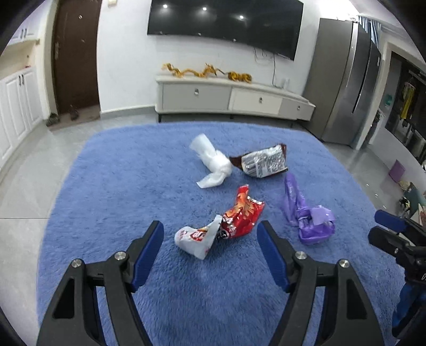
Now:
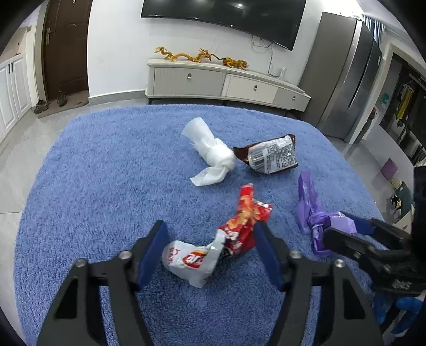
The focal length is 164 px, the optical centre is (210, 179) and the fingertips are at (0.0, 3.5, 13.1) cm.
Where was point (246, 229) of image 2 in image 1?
[239, 217]
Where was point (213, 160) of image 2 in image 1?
[214, 168]
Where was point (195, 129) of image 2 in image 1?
[199, 143]
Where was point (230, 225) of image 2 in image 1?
[228, 214]
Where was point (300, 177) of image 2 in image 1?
[286, 178]
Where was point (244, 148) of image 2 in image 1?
[238, 158]
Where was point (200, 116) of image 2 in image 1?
[204, 132]
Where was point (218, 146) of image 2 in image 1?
[218, 156]
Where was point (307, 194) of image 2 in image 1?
[292, 193]
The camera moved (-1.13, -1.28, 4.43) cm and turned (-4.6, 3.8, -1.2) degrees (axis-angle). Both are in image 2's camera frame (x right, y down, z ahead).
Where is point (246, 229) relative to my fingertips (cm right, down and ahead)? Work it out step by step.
In image 1: (239, 217)
Lens distortion: small
With the camera's turn undone = (239, 217) rotated by (4.6, -3.8, 1.2) degrees = (227, 204)
Shift in y = 204 - 229 = -25 px
Pixels from centre = 204 - 179 = 25 px
Depth = (focal length * move down - pixels from centre * move ahead) / shift = (164 * (-1.28) - 25 * 4.43) / (-25) = (-209.92 - 110.75) / (-25) = -320.67 / (-25) = 12.8 cm
Right of the camera ≈ 2.9 cm
Down from the camera ≈ 4.1 cm
Offset = (right, down, depth) - fingertips = (2.9, 4.1, 12.8) - (0.0, 3.5, 13.1) = (2.9, 0.6, -0.3) cm
Would closing now pinch that exact spot? maybe
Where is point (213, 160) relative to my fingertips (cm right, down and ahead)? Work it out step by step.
In image 1: (214, 168)
Lens distortion: small
With the camera's turn undone = (214, 168) rotated by (4.6, -3.8, 1.2) degrees = (203, 155)
Shift in x = 203 - 213 = -10 px
Pixels from centre = 203 - 210 = -7 px
Depth = (focal length * move right - pixels from centre * move ahead) / shift = (164 * (-1.13) - (-7) * 4.43) / (-10) = (-185.32 - (-31.01)) / (-10) = -154.31 / (-10) = 15.4 cm
Right of the camera = (x - centre x) * depth / focal length = (213 - 210) * 15.4 / 164 = 0.3 cm
Down from the camera = (y - centre y) * depth / focal length = (160 - 179) * 15.4 / 164 = -1.8 cm
Offset = (right, down, depth) - fingertips = (0.3, -1.8, 15.4) - (0.0, 3.5, 13.1) = (0.3, -5.3, 2.3) cm
Would closing now pinch that exact spot? no
